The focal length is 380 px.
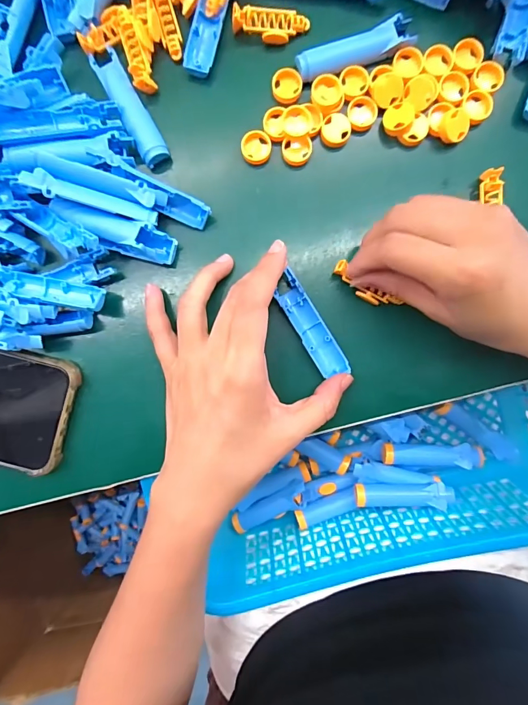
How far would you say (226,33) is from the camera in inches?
10.11

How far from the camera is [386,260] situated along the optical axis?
20.2cm

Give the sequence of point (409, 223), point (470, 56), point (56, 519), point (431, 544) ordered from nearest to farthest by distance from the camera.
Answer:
point (409, 223), point (470, 56), point (431, 544), point (56, 519)

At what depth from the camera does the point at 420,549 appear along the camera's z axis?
0.298 meters

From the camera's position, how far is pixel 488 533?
0.299 metres

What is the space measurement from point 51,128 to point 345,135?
185 mm

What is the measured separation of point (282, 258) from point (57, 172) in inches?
5.60

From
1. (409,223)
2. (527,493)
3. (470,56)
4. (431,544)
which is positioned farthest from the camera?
(527,493)

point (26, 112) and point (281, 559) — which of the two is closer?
point (26, 112)

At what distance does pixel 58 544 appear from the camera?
32.72 inches

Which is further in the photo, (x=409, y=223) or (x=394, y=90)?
(x=394, y=90)

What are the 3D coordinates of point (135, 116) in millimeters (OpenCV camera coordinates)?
(-82, -151, 247)

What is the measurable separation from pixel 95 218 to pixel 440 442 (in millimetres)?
352

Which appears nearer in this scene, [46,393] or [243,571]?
[46,393]

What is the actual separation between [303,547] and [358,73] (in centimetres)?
35.9

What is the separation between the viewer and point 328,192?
260mm

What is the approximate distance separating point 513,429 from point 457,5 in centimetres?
33.8

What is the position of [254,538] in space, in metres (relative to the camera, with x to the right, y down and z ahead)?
(-0.009, 0.175, 0.361)

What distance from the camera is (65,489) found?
259 millimetres

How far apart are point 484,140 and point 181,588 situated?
1.141 feet

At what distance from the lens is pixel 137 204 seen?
0.774 ft

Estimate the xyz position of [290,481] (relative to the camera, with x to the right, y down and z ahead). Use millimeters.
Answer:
(25, 121, 360)

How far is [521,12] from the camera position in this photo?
0.803ft
